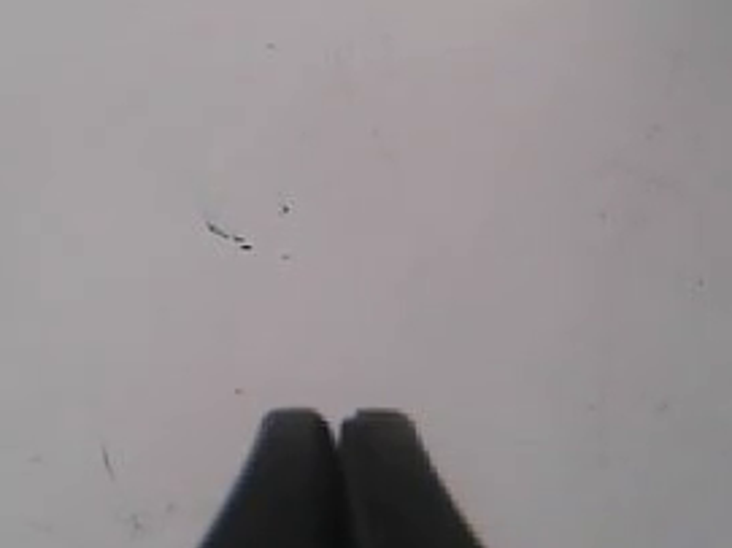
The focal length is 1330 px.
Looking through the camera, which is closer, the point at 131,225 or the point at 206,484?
the point at 206,484

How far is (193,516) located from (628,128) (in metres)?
0.162

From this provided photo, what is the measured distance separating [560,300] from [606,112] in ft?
0.242

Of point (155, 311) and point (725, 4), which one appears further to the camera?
point (725, 4)

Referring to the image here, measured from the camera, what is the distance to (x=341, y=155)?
0.348 metres

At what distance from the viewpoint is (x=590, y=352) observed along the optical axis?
30.2 centimetres

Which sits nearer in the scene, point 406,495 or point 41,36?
point 406,495

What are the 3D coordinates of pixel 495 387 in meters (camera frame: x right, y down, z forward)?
(0.028, 0.024, 0.294)

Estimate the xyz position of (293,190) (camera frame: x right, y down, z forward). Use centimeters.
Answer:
(-1.9, -2.1, 33.7)

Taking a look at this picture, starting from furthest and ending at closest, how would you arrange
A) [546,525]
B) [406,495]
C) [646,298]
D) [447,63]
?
1. [447,63]
2. [646,298]
3. [546,525]
4. [406,495]

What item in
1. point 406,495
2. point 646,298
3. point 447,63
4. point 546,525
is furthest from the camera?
point 447,63

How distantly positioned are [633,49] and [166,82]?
0.134 metres

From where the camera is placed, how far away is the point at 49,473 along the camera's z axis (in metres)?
0.276

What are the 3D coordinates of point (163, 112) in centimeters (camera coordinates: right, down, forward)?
(-5.6, -4.4, 36.0)

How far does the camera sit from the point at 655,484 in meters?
0.277

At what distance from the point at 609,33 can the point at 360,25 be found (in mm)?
73

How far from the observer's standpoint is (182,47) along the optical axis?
38.1cm

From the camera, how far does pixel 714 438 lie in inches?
11.26

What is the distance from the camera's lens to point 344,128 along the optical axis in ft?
1.167

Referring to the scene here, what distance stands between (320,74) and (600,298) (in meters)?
0.109

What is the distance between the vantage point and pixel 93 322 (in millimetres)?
305

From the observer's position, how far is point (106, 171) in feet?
1.124

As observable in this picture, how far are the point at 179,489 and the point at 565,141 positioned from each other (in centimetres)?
14.3
